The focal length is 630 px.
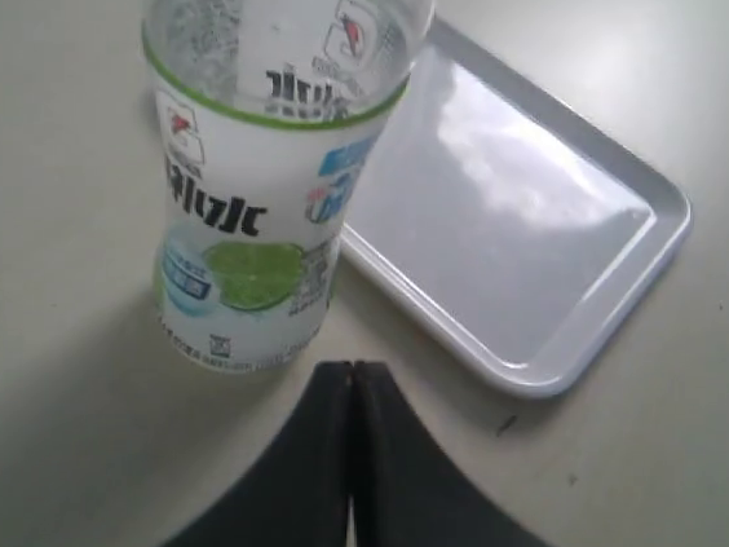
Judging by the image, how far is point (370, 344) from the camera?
0.275m

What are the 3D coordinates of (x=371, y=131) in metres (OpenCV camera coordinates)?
(0.002, -0.037, 0.162)

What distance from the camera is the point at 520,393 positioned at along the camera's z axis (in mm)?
269

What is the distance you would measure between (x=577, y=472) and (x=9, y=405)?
0.713 feet

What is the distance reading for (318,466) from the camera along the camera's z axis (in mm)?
82

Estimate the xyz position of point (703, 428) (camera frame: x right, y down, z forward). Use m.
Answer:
(0.148, 0.068, 0.289)

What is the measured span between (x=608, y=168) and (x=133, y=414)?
0.936ft

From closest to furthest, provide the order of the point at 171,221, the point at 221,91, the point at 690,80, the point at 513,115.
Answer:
1. the point at 221,91
2. the point at 171,221
3. the point at 513,115
4. the point at 690,80

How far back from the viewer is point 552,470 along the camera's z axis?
26.2 centimetres

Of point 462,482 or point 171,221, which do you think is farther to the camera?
point 171,221

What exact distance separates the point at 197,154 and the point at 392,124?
0.210m

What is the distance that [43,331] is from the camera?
24.9 cm

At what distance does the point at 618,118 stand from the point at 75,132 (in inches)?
12.60

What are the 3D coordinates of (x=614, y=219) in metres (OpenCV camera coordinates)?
(0.136, -0.030, 0.350)

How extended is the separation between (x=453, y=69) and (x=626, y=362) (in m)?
0.204

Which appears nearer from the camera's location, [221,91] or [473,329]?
[221,91]

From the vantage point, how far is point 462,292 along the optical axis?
300mm

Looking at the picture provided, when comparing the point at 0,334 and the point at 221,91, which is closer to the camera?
the point at 221,91

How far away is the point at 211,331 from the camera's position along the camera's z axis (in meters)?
0.223

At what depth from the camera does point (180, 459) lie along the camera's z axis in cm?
23.3

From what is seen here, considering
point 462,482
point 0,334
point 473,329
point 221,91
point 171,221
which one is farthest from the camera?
point 473,329

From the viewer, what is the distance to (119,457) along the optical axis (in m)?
0.229
